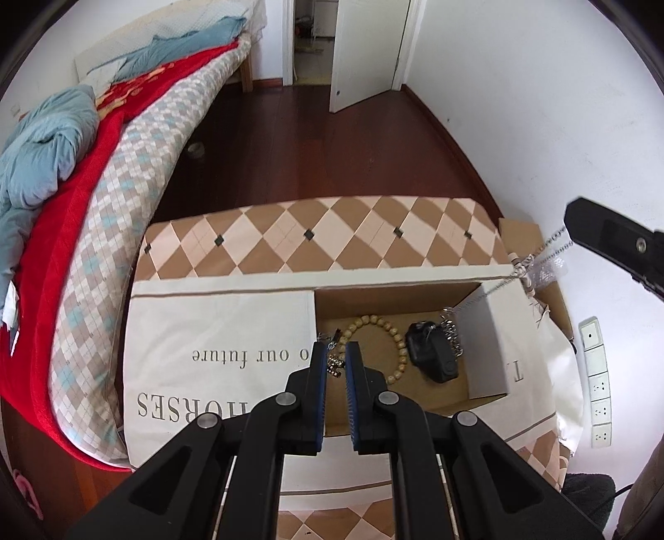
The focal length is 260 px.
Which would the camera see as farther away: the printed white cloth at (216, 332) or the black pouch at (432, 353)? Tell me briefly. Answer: My answer is the printed white cloth.
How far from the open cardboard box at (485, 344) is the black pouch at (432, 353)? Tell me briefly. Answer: Roughly 2.5in in a straight line.
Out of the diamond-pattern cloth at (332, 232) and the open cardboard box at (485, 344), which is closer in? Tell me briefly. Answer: Looks like the open cardboard box.
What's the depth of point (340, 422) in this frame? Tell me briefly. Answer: It's 8.9in away.
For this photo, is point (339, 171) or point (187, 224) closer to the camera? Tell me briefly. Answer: Point (187, 224), I think.
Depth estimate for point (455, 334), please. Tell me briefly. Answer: It's 10.8in away.
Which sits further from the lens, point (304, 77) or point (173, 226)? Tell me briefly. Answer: Point (304, 77) is the more distant one.
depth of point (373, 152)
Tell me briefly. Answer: Approximately 44.6in.
